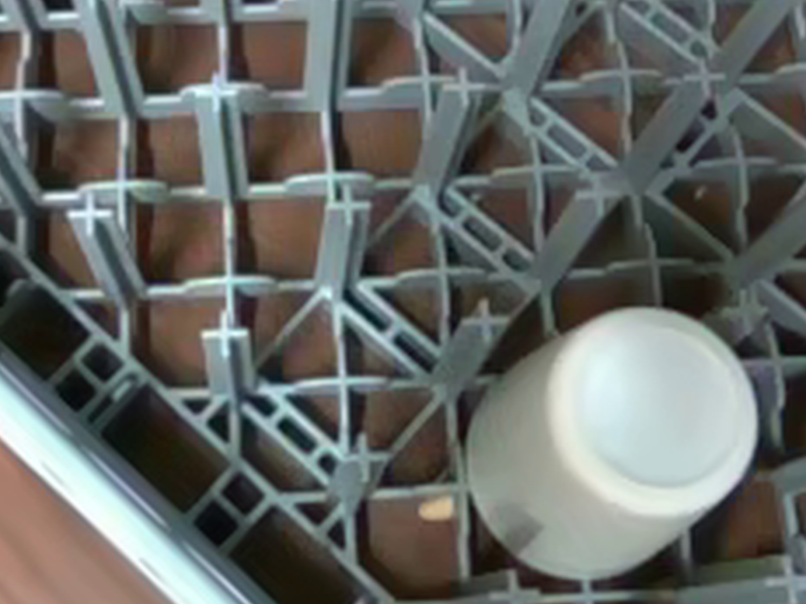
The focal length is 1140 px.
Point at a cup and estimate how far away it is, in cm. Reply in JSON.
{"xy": [612, 431], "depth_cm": 29.5}
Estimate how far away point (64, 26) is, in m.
0.44
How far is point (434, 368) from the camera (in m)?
0.40
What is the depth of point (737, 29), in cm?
44.0
